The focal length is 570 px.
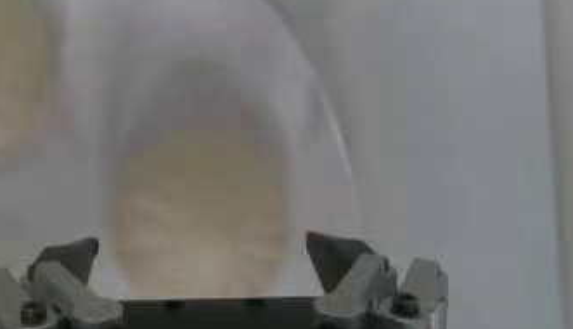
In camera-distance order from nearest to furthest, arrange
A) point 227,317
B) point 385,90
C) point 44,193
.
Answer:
point 227,317
point 44,193
point 385,90

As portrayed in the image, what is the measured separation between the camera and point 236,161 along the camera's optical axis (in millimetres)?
267

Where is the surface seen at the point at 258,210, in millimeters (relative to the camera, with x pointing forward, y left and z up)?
(270, 14, -21)

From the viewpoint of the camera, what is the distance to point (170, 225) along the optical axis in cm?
25.7

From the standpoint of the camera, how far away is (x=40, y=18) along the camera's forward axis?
0.233 m

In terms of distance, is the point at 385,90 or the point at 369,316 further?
the point at 385,90

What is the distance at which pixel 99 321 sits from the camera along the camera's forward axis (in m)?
0.141

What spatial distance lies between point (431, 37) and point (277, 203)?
12.2cm

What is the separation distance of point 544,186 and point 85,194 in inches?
9.58

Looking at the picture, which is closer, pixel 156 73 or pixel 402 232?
pixel 156 73

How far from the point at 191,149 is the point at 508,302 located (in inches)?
7.39

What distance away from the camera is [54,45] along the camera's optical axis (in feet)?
0.776

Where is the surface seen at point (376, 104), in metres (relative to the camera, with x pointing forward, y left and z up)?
(0.299, -0.044, 0.030)

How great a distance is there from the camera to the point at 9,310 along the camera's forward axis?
0.141m

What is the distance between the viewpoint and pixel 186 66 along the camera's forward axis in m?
0.257

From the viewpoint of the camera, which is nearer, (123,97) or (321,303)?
(321,303)

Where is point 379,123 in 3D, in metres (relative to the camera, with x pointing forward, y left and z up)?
(0.299, -0.046, 0.021)

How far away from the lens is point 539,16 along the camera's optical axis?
0.335 m

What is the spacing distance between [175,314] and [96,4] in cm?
15.0

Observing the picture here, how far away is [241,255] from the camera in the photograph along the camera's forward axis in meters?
0.268

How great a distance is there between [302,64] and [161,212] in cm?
9.3

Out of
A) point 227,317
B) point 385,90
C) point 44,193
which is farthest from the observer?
point 385,90

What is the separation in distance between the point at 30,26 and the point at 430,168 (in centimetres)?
20.8
